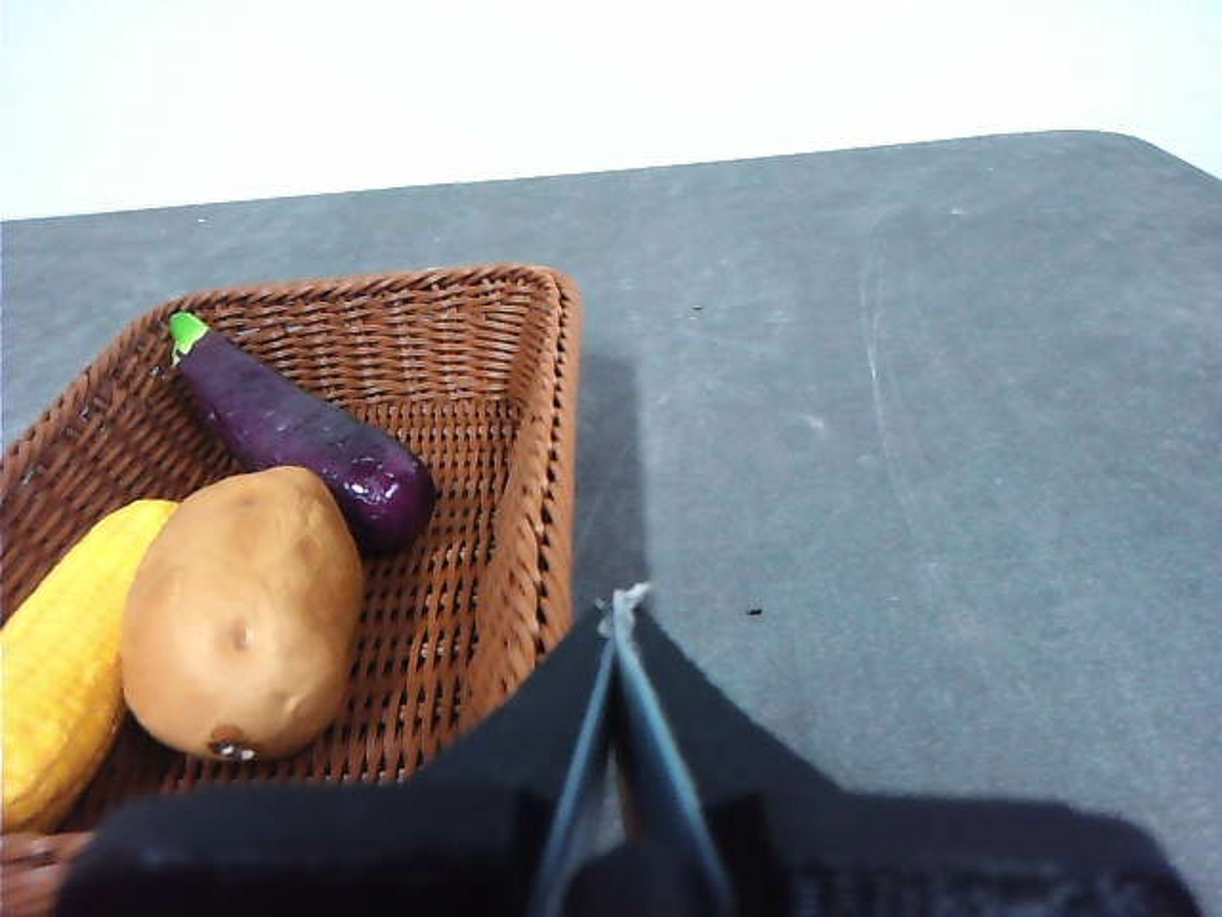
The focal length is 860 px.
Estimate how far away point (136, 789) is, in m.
0.240
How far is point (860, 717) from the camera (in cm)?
25.4
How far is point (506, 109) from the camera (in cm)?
68.5
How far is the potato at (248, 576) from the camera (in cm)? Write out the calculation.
Physical size: about 8.2 cm
Opposite edges: (216, 756), (268, 470)
Size in the image = sqrt((268 - 216)^2 + (756 - 470)^2) = 291 px
Distance = focal length * physical size / size in the image = 860 * 8.2 / 291 = 24.2 cm
